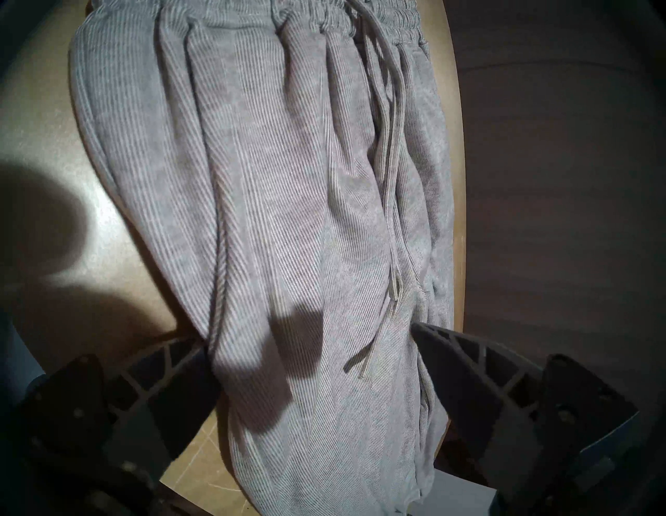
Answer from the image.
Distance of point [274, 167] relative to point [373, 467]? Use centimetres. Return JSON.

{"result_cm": 32.9}

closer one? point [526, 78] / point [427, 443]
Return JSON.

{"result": "point [427, 443]"}

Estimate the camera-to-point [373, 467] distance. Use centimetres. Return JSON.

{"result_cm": 26.0}

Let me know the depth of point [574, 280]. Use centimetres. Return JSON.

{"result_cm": 82.7}

